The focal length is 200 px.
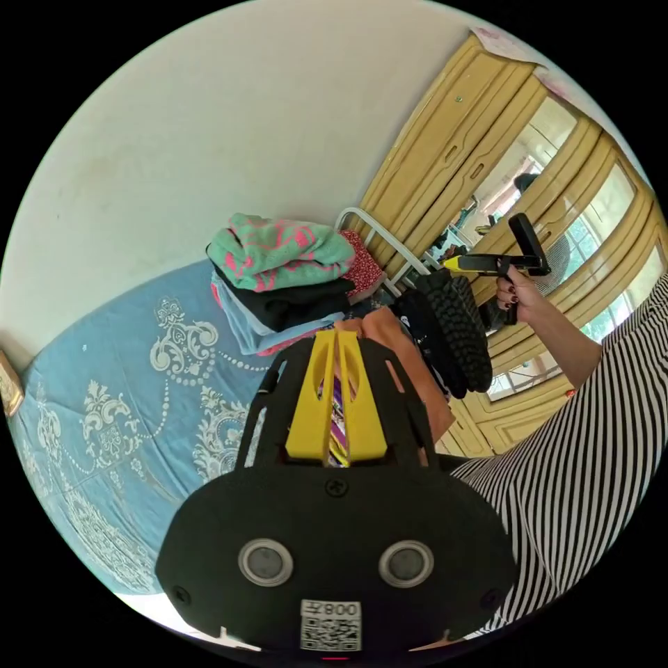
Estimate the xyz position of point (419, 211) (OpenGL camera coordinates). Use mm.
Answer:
(542, 828, -1039)

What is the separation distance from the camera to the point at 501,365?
1151 millimetres

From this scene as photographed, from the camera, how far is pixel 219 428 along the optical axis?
63.3 cm

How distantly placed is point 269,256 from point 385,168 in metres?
1.215

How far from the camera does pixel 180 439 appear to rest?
1.787ft

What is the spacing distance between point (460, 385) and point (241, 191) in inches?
55.48

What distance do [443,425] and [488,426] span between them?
120.8 cm

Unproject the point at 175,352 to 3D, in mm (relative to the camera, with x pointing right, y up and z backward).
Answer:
(-704, -55, -678)

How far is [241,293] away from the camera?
0.572m

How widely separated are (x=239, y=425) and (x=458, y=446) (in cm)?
207.9

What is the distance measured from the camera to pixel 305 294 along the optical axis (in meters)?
0.611

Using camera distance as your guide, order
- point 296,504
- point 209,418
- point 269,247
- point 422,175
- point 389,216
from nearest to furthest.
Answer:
1. point 296,504
2. point 269,247
3. point 209,418
4. point 422,175
5. point 389,216

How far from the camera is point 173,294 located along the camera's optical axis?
0.769 meters

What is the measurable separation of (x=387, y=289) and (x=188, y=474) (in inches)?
60.05

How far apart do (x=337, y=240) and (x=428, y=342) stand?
23.20 inches

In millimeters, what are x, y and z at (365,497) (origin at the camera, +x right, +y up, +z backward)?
(8, -45, -45)

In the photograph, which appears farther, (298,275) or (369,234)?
(369,234)

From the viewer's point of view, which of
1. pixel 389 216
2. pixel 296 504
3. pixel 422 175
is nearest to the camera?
pixel 296 504

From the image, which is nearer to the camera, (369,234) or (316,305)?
(316,305)

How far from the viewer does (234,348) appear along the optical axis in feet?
2.637

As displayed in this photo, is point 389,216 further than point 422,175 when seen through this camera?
Yes

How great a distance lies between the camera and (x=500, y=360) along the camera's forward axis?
1145 millimetres

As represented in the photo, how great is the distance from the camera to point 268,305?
0.558 meters
